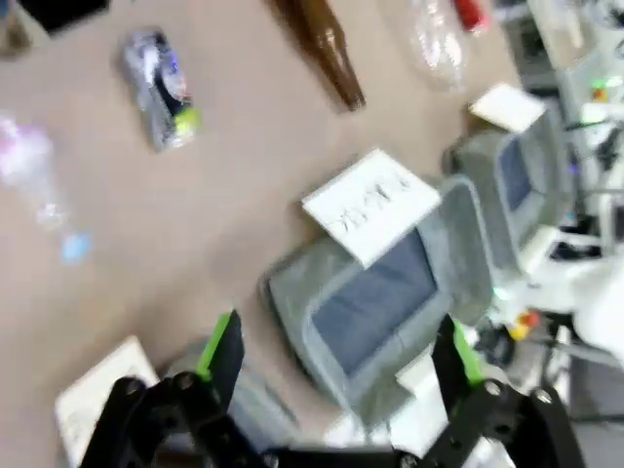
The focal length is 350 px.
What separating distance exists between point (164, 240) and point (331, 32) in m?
0.298

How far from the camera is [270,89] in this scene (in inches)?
15.08

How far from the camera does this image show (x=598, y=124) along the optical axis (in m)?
1.147

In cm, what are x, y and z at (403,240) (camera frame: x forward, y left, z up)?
(48.6, -12.8, -0.2)

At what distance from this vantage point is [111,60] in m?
0.293

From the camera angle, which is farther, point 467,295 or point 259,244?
point 467,295

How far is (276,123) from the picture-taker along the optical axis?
39.2cm

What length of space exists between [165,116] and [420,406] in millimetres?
814

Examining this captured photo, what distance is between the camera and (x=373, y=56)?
1.468ft

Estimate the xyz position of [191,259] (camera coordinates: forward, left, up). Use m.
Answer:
(0.360, 0.128, -0.022)

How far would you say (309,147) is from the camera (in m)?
0.415

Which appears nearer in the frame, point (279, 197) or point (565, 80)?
point (279, 197)

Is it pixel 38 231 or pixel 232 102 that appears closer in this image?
pixel 38 231

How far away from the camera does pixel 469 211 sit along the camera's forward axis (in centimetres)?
43.5

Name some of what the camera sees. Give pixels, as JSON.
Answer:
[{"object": "clear plastic bottle", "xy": [433, 38]}, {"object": "small blurred water bottle", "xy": [34, 176]}, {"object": "brown glass bottle", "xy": [323, 44]}]

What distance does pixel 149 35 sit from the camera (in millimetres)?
272

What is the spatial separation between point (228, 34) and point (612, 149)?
2.105m

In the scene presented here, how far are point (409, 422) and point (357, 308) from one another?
49.0cm
